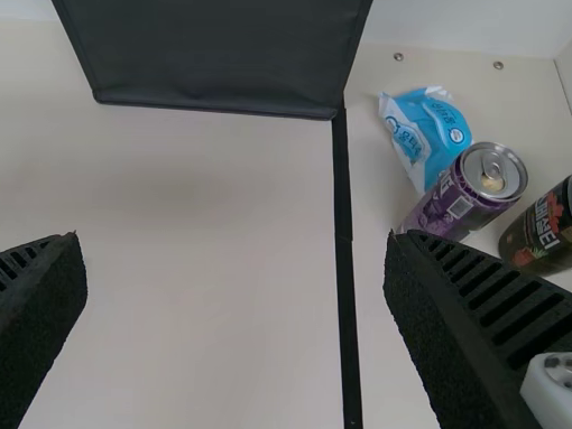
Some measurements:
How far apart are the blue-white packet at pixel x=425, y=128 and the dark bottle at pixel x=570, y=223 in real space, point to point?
About 17 centimetres.
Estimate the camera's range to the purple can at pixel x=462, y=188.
About 35 centimetres.
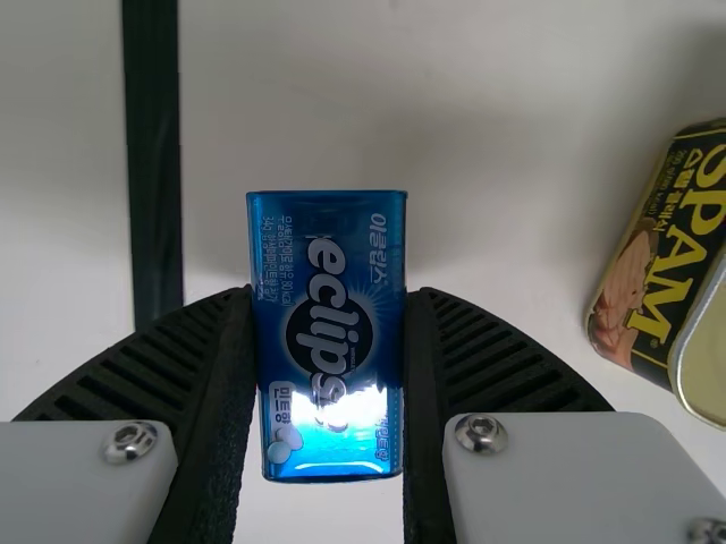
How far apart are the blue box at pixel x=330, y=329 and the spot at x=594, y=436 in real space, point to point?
About 6 centimetres.
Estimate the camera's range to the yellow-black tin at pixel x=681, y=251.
About 13 centimetres.
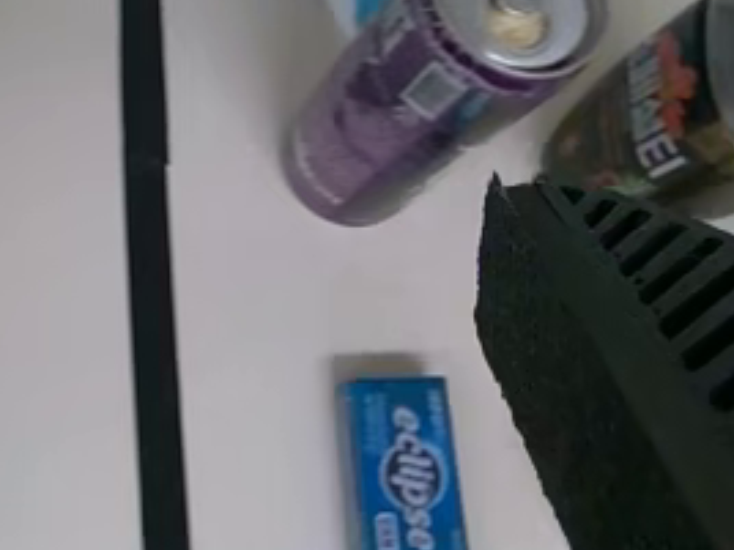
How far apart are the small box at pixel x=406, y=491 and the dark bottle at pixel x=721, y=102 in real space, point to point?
About 17 centimetres.
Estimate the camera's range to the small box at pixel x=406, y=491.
About 40 centimetres.
